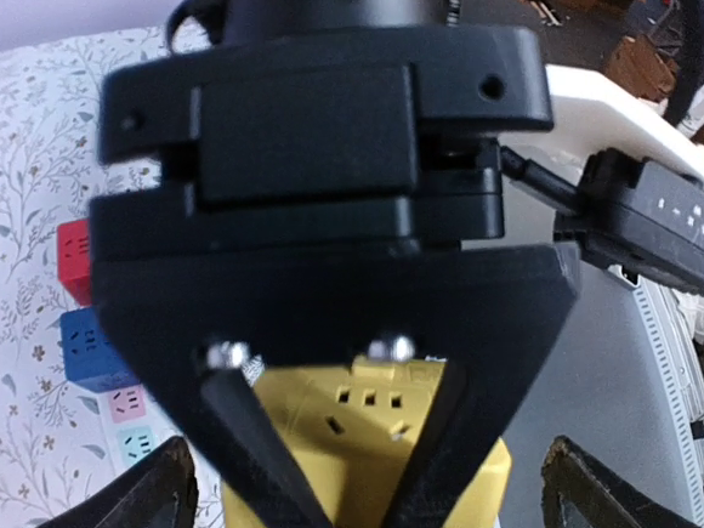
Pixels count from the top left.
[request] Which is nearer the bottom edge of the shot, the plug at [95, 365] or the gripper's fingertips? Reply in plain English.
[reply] The gripper's fingertips are nearer the bottom of the shot than the plug at [95, 365].
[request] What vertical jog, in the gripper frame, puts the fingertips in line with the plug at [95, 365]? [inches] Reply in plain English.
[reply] The gripper should go 4.1 in down.
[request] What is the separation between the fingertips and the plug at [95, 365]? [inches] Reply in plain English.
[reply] I estimate 10.8 in.
